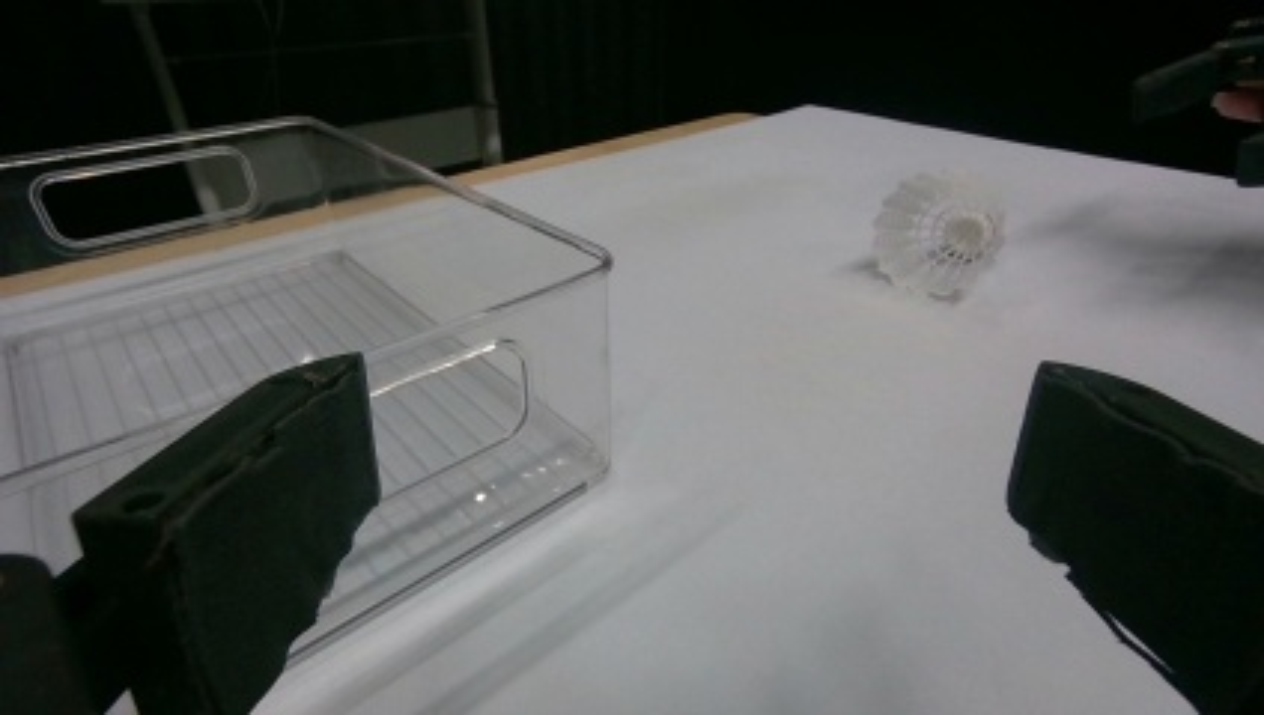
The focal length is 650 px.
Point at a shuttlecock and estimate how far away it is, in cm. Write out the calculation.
Location: (940, 218)
Edge pixels: (881, 212), (992, 257)
Apparent size = √((992 - 881)² + (257 - 212)²) = 120 px
True size ≈ 5.8 cm
Distance = focal length · true size / apparent size = 650 · 5.8 / 120 = 31.4 cm
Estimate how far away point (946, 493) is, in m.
0.21
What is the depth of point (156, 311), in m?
0.32
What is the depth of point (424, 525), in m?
0.18
